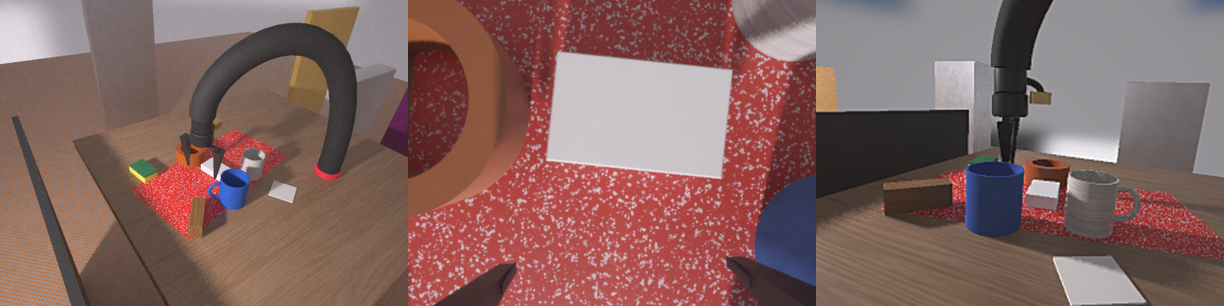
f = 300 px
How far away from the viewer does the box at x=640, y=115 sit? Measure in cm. 16.2 centimeters
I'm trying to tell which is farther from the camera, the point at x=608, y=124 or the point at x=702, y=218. the point at x=702, y=218
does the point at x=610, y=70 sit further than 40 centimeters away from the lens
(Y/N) N
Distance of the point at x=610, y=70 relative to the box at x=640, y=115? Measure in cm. 2.8 centimeters
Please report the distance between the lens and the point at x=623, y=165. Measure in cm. 16.1 centimeters
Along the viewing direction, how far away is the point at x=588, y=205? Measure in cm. 18.6 centimeters
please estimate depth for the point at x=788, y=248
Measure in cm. 16.0 centimeters
